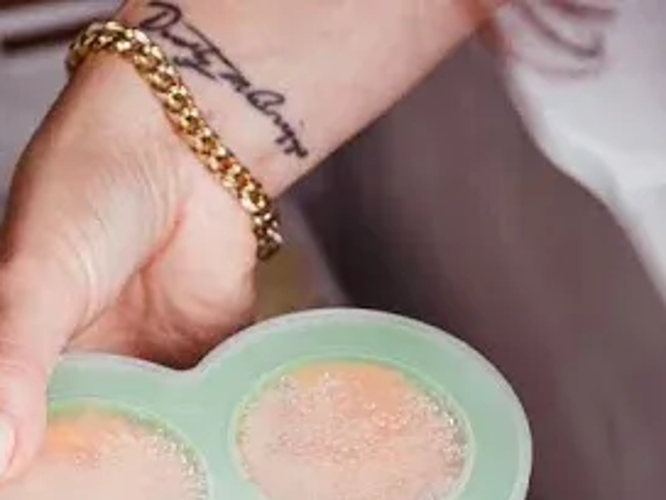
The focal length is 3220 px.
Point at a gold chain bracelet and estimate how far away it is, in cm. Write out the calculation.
Pixel: (184, 121)
Endpoints: (99, 20), (282, 241)
Size in pixels = √((282 - 99)² + (241 - 20)²) = 287 px
Real size ≈ 6.5 cm
Depth = focal length · real size / size in pixels = 3220 · 6.5 / 287 = 72.9 cm
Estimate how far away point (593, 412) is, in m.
0.766
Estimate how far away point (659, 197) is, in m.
0.676
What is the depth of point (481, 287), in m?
0.815
